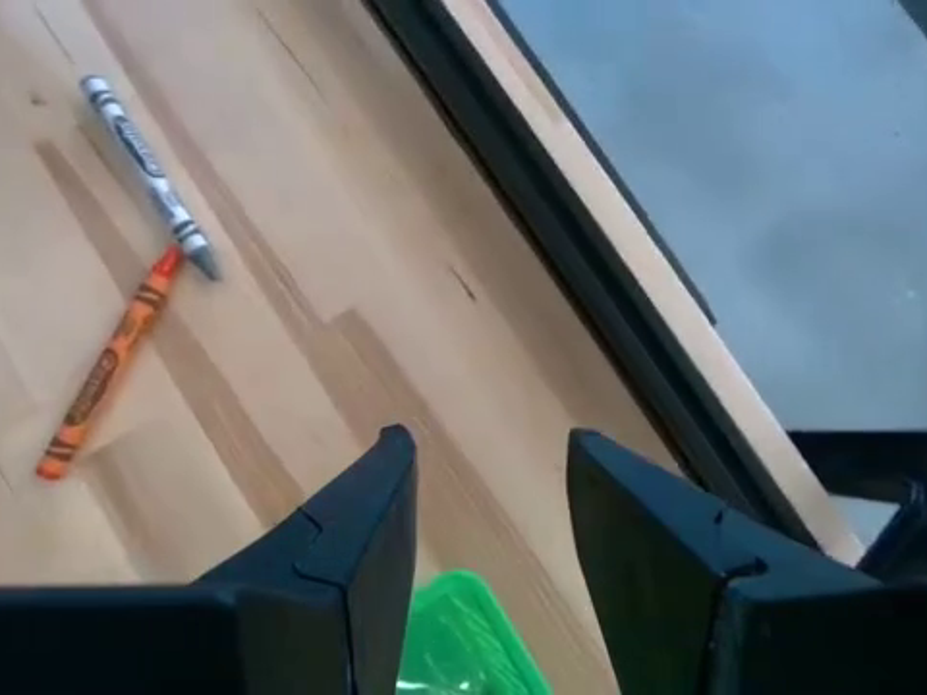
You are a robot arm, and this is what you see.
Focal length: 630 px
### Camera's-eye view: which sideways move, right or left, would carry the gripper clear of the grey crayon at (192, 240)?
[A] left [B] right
B

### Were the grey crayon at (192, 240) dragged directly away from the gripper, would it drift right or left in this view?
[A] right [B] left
B

